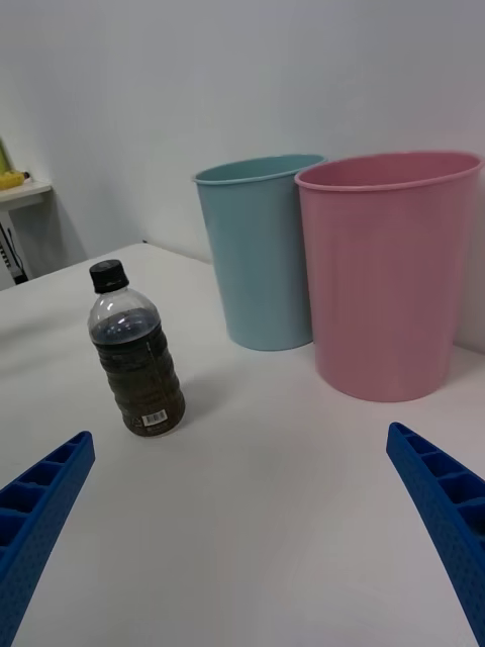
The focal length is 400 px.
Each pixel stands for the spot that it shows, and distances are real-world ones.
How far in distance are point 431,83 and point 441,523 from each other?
43.3 cm

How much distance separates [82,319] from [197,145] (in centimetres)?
38.0

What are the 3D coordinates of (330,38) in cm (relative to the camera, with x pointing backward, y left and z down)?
(-45.0, -10.6, -33.0)

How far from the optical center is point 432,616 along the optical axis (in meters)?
0.243

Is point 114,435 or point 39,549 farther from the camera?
point 114,435

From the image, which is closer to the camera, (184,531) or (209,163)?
(184,531)

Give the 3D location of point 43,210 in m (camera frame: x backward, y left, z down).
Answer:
(-1.836, 0.905, -0.539)

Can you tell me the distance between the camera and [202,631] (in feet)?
0.837

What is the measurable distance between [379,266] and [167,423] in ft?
0.844

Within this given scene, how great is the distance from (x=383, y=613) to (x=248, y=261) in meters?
0.346

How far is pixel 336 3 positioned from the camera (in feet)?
1.406

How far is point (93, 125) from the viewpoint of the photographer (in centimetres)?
103.7

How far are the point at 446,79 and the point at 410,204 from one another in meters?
0.176

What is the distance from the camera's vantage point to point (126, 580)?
290 millimetres

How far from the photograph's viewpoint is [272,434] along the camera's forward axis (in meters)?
0.396

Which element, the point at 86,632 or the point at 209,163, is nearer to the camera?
the point at 86,632

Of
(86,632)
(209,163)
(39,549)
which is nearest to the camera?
(39,549)

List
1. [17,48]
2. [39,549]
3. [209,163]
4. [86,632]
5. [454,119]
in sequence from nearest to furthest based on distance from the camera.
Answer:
1. [39,549]
2. [86,632]
3. [454,119]
4. [209,163]
5. [17,48]

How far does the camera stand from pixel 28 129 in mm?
1495

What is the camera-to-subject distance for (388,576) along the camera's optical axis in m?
0.266

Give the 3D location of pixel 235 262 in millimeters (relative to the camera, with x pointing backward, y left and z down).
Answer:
(-475, 3, -76)

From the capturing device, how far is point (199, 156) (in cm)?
73.6

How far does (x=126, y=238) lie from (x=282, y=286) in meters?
0.834
